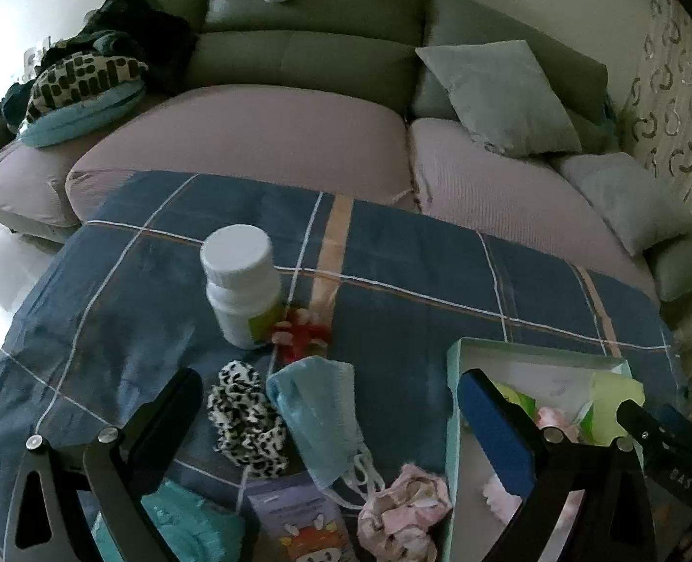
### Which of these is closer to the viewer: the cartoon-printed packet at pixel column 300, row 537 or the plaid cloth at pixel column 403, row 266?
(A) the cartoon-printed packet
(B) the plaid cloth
A

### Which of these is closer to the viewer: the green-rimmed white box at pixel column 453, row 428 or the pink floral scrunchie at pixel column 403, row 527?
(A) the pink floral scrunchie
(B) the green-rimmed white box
A

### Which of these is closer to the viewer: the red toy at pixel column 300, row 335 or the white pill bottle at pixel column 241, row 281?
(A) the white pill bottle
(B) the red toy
A

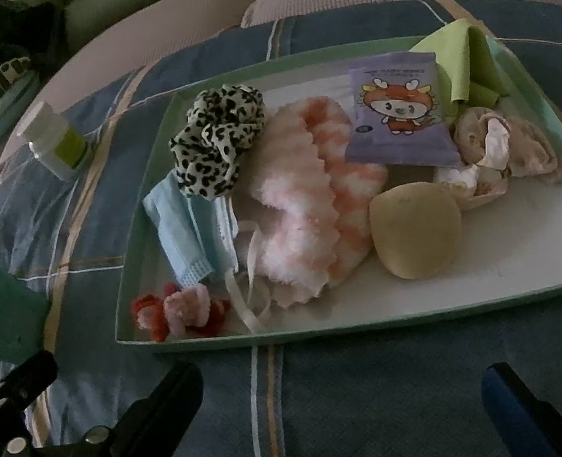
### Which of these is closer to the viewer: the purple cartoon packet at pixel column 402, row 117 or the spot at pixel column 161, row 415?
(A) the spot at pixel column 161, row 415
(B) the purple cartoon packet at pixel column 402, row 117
A

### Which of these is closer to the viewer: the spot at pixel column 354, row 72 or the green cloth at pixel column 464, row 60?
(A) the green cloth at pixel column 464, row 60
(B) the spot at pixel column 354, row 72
A

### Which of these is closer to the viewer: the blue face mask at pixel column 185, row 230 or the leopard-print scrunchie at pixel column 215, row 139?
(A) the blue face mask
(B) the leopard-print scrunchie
B

